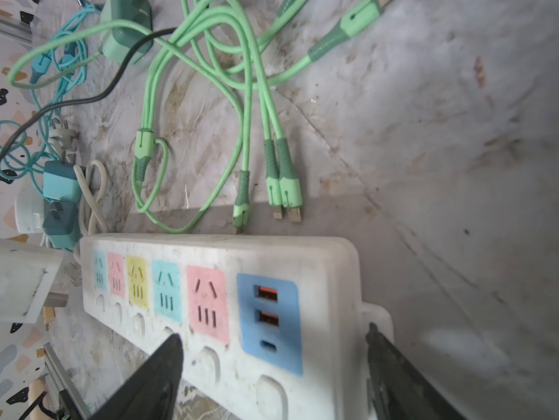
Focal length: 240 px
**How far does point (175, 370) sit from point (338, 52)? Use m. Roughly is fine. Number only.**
0.14

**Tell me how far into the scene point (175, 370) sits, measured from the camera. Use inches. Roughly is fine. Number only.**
3

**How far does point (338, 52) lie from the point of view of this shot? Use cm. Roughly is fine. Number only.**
11

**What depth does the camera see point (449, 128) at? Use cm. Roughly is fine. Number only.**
9

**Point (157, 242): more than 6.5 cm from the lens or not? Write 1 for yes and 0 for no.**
1

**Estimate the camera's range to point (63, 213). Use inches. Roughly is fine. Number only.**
12

